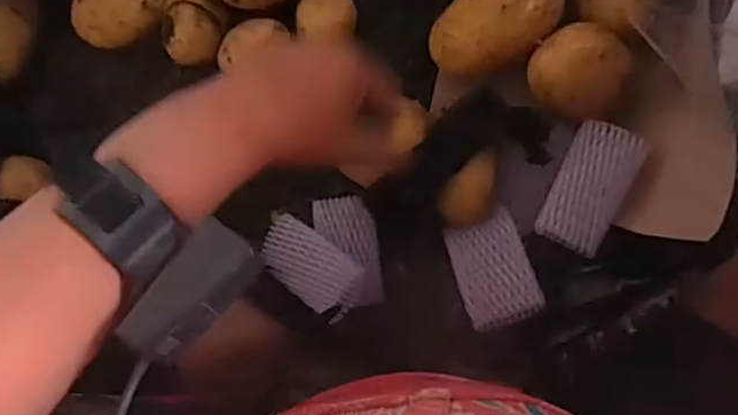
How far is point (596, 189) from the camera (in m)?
0.514
